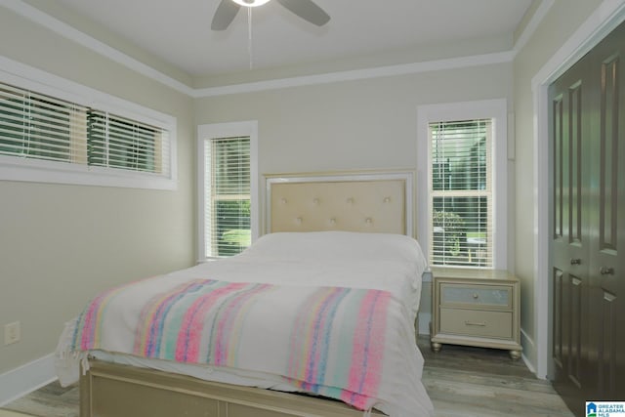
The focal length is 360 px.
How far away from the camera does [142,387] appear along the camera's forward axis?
5.52ft

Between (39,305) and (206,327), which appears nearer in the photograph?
(206,327)

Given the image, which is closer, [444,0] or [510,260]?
[444,0]

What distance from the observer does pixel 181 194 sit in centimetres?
390

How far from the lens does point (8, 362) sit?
2.28 meters

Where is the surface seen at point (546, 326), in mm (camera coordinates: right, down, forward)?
(1584, 800, 2453)

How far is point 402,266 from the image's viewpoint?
7.90 feet

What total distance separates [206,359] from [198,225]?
8.91 ft

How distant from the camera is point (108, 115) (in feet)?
9.97

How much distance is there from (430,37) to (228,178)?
2.46 m

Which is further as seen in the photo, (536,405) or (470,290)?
(470,290)

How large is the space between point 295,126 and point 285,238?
4.18ft

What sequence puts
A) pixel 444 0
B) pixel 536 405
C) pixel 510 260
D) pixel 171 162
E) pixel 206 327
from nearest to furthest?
pixel 206 327, pixel 536 405, pixel 444 0, pixel 510 260, pixel 171 162

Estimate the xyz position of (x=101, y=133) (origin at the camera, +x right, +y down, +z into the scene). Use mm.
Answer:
(-1730, -615, 2963)

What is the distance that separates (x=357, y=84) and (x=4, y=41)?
8.84 feet

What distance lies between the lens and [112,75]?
10.1ft

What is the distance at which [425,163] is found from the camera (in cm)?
334

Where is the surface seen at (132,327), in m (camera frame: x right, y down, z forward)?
(-0.83, 0.55, 1.68)

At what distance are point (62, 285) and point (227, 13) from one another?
2215 mm

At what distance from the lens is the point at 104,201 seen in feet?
9.74

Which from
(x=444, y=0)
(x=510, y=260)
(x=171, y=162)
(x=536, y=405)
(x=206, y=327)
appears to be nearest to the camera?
(x=206, y=327)

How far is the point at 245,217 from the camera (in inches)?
156

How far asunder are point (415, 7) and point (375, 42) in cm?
59
